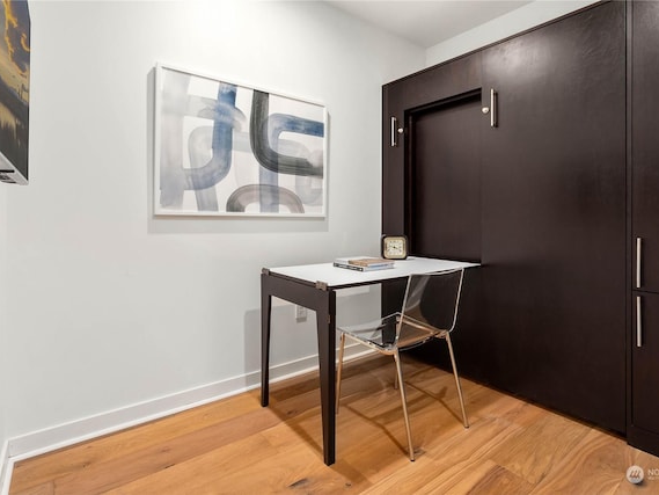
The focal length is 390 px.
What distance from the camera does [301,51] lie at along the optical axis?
2.42 metres

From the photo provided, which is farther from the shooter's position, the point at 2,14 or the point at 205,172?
the point at 205,172

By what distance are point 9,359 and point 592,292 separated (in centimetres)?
255

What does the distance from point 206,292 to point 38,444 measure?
0.93 meters

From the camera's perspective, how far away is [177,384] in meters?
2.04

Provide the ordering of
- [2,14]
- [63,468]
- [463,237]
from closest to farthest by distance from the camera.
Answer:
[2,14] → [63,468] → [463,237]

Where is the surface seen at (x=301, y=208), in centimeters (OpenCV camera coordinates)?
(-17, -25, 243)

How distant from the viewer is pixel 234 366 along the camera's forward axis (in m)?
2.24

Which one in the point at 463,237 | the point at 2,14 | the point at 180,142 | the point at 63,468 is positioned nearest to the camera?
the point at 2,14

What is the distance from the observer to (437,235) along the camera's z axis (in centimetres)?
258

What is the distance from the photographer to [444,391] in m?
2.20

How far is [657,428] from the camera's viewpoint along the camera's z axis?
5.07 feet

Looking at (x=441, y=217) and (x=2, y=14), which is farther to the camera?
(x=441, y=217)

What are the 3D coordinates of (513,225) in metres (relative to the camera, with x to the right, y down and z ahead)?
(1.00, -0.12, 2.06)

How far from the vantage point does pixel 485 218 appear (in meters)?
2.20

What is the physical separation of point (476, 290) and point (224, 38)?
6.58 ft

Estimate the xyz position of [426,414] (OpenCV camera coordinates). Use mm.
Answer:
(498, 851, 1951)

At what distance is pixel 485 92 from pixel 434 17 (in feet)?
3.06

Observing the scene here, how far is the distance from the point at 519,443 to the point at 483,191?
1306mm

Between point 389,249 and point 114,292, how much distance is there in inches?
59.7

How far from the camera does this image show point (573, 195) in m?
1.82

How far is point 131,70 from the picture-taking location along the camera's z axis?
6.04 feet

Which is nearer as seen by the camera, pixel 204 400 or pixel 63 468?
pixel 63 468
